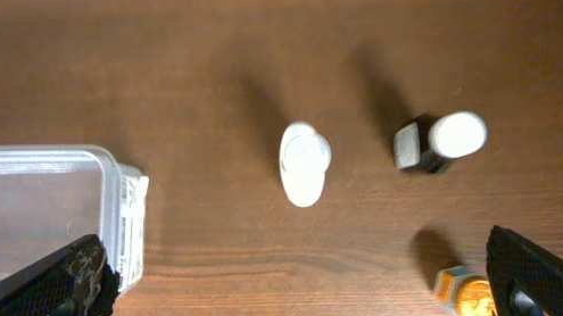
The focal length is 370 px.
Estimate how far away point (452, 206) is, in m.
0.353
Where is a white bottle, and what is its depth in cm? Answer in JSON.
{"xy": [304, 164], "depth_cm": 23.4}
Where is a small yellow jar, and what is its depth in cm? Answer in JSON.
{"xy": [461, 292], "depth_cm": 29.5}
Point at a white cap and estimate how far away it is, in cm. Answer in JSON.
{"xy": [438, 140], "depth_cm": 26.3}
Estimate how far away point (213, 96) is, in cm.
37.4
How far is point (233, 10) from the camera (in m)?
0.391
